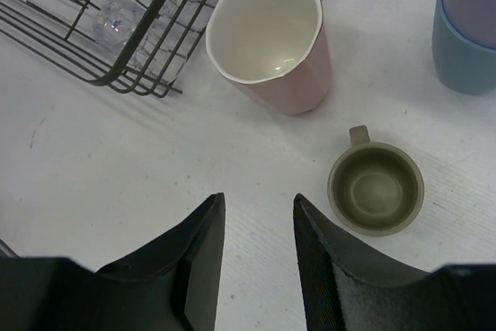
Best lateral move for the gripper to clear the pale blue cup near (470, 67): left.
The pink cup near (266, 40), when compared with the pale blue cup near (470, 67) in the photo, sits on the left.
